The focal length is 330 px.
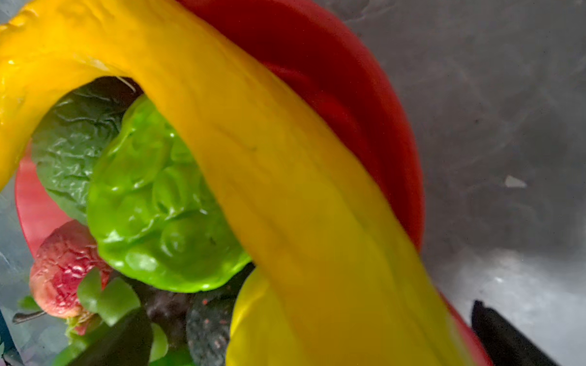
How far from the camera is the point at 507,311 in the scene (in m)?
0.12

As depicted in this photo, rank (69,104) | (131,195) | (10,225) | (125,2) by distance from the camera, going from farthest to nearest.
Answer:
(10,225) → (69,104) → (131,195) → (125,2)

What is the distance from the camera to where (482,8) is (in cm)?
9.3

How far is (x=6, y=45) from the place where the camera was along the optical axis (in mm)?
102

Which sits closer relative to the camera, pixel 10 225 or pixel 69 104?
pixel 69 104

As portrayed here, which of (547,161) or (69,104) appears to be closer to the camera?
(547,161)

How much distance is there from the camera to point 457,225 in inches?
4.79

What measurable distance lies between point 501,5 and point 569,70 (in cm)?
2.6

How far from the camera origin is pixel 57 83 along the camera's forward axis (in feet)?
0.36

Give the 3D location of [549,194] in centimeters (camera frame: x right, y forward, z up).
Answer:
(8.3, 10.2, -0.3)

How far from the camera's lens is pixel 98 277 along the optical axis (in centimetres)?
15.6

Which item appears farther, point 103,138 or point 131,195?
point 103,138

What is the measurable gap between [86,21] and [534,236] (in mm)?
150

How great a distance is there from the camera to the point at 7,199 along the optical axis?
0.36m

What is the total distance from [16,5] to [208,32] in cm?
24.7

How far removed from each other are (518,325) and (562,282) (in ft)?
0.08

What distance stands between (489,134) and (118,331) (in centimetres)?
12.0

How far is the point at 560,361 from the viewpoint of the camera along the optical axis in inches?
4.75

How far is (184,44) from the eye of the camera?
0.248ft

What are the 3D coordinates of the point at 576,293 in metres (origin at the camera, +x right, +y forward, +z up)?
(0.094, 0.110, -0.034)

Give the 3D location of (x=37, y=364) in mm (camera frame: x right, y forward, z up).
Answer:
(-347, 492, -228)

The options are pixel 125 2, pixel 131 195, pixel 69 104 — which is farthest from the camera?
pixel 69 104
